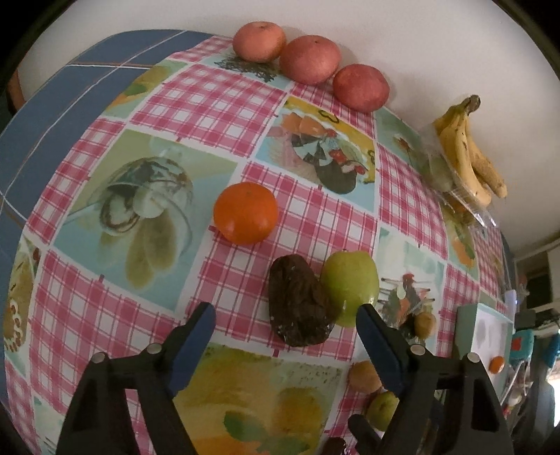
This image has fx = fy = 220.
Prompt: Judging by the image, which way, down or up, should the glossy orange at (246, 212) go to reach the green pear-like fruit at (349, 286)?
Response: down

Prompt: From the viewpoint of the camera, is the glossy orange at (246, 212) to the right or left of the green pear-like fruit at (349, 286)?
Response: left

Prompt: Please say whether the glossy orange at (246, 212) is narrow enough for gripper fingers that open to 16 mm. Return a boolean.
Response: false

